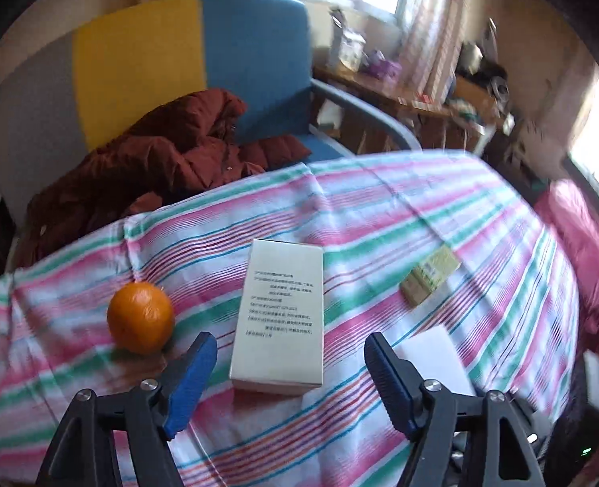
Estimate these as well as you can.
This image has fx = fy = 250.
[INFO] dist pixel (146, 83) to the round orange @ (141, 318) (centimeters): 65.9
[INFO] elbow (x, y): not in frame
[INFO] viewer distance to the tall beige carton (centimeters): 13.2
